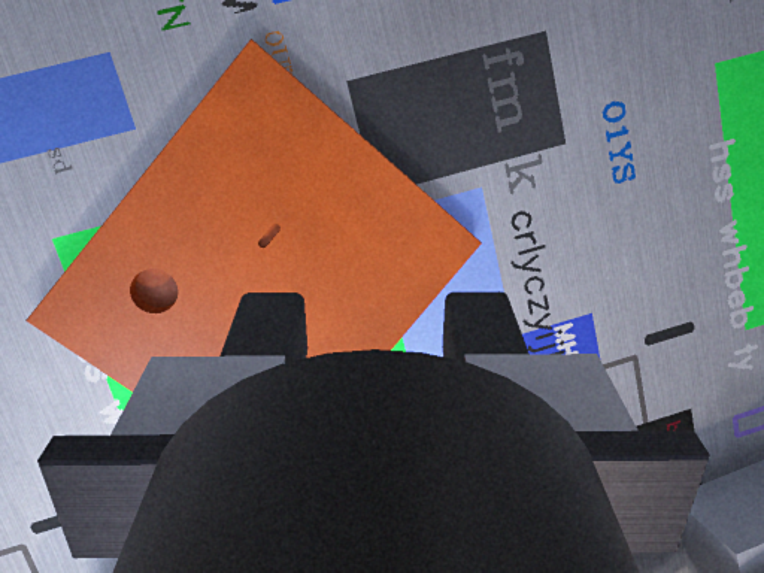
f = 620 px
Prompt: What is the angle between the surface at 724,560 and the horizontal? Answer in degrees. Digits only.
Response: 90

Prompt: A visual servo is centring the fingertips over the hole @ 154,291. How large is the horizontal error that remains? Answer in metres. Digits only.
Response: 0.08

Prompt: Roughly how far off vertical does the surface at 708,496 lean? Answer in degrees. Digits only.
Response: 0

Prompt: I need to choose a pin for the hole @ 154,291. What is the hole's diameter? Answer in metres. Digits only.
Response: 0.02

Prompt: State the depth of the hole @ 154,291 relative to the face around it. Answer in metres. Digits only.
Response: 0.01

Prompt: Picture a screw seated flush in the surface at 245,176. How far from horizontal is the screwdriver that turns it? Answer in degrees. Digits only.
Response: 90

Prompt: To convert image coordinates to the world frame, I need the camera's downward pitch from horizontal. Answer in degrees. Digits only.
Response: 75

